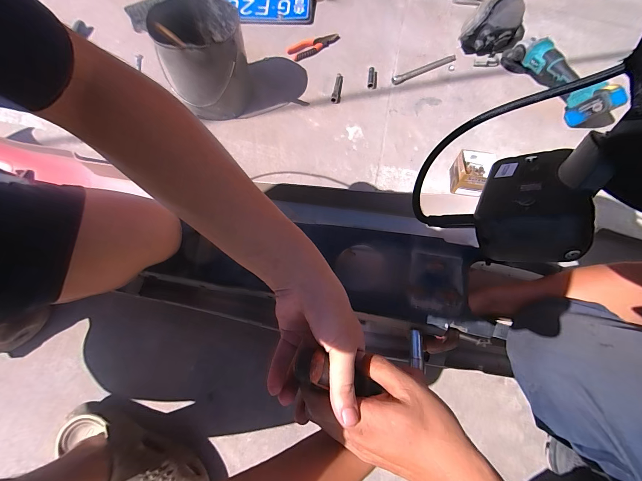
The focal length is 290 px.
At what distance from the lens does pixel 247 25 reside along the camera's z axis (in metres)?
1.046

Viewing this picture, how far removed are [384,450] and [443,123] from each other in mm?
870

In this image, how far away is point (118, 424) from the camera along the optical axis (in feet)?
1.695

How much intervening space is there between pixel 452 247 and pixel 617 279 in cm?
20.8

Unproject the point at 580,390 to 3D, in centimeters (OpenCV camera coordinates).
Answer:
(26.8, 15.5, 29.6)

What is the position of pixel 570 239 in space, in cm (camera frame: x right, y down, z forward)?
(11.5, 0.0, 13.2)

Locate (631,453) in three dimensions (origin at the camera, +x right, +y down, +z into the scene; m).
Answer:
(0.304, 0.209, 0.281)

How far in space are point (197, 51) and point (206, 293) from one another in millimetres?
577

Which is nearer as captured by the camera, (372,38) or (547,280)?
(547,280)

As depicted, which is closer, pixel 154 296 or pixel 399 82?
pixel 154 296

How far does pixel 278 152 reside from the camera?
0.841 meters

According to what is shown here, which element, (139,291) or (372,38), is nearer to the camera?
(139,291)

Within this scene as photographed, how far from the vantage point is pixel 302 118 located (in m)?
0.885

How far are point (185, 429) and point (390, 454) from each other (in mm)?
486

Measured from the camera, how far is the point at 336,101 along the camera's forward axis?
901 mm

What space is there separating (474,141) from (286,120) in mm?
569

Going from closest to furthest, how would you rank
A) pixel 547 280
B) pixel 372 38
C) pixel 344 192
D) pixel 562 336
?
pixel 562 336
pixel 547 280
pixel 344 192
pixel 372 38

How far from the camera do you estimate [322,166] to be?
31.69 inches

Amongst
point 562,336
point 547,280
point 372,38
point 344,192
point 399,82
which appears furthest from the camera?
point 372,38

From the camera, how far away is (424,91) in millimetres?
914

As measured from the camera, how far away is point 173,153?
0.727ft

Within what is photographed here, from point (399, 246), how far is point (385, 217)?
12.7cm

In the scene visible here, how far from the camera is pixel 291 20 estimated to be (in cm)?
104.6
